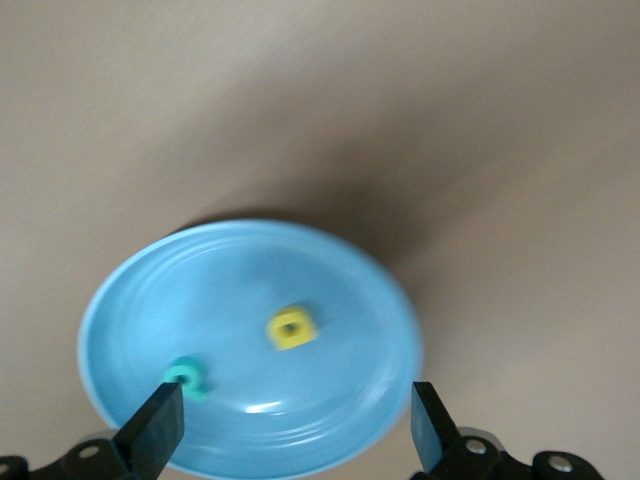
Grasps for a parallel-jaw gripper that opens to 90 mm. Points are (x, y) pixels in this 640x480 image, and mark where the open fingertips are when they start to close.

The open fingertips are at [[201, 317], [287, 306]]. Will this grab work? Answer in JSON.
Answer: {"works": false, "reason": "slips"}

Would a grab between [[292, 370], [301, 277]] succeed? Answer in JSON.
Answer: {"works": true}

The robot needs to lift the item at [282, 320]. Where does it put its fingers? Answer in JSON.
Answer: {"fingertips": [[255, 331], [329, 319]]}

